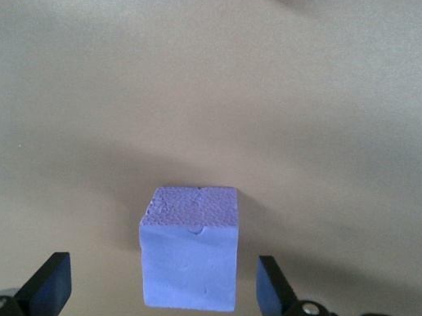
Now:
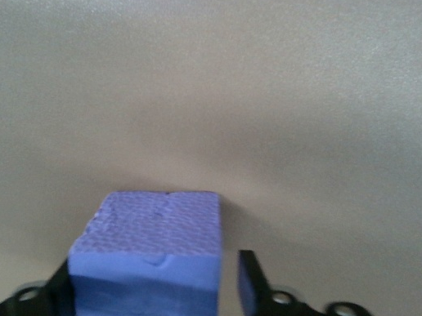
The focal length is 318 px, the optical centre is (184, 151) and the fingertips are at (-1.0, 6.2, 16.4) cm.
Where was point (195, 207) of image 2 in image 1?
[219, 198]
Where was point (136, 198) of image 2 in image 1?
[178, 192]
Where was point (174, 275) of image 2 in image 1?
[208, 240]
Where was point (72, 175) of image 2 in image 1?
[131, 175]
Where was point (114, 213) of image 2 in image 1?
[163, 201]
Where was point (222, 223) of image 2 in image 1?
[239, 209]
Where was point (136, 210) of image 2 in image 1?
[178, 199]
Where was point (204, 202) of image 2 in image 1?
[226, 195]
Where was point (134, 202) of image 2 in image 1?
[176, 194]
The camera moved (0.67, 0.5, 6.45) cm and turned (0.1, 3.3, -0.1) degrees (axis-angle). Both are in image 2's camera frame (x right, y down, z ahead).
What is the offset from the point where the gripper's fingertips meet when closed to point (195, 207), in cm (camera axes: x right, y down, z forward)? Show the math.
Same point in image 1: (219, 198)
Lens distortion: small
With the camera's turn undone = (219, 198) rotated by (-0.1, -3.3, 0.1) degrees = (200, 198)
Shift in y = 198 − 207 = -9 px, too small to triangulate
Depth by eye ≈ 14.9 cm
Right of the camera = (x − centre x) × depth / focal length = (195 − 184) × 14.9 / 318 = 0.5 cm
Down from the camera = (y − centre y) × depth / focal length = (207 − 151) × 14.9 / 318 = 2.6 cm
From the fingertips = (right, down, depth) − fingertips = (0.5, 2.6, 14.9) − (-1.0, 6.2, 16.4) = (1.5, -3.6, -1.5) cm
Between the fingers? no
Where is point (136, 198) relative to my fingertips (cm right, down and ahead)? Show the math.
Same point in image 1: (178, 192)
Lens distortion: small
With the camera's turn undone = (178, 192) rotated by (-0.1, -3.3, 0.1) degrees = (160, 193)
Shift in x = 160 − 136 = 24 px
Pixels from centre = 160 − 184 = -24 px
Depth = (focal length × move right − pixels from centre × move ahead) / shift = (318 × 0.67 − (-24) × 6.45) / 24 = (213.06 − (-154.8)) / 24 = 367.86 / 24 = 15.3 cm
Right of the camera = (x − centre x) × depth / focal length = (136 − 184) × 15.3 / 318 = -2.3 cm
Down from the camera = (y − centre y) × depth / focal length = (198 − 151) × 15.3 / 318 = 2.3 cm
From the fingertips = (right, down, depth) − fingertips = (-2.3, 2.3, 15.3) − (-1.0, 6.2, 16.4) = (-1.3, -3.9, -1.1) cm
Between the fingers? no
